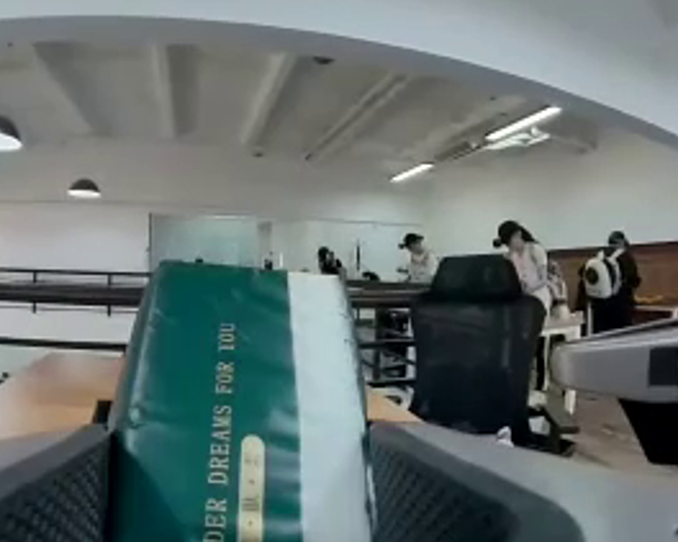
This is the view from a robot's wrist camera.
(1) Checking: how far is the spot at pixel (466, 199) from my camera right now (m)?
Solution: I'd estimate 6.11 m.
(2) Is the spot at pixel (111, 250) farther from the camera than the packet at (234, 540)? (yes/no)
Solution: yes
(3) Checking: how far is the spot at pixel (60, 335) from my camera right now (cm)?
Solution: Depth: 510 cm.
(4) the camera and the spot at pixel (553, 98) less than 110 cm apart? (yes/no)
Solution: no
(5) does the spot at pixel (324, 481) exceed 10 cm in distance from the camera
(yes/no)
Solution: no
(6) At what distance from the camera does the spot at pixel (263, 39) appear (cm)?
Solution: 159 cm or so.
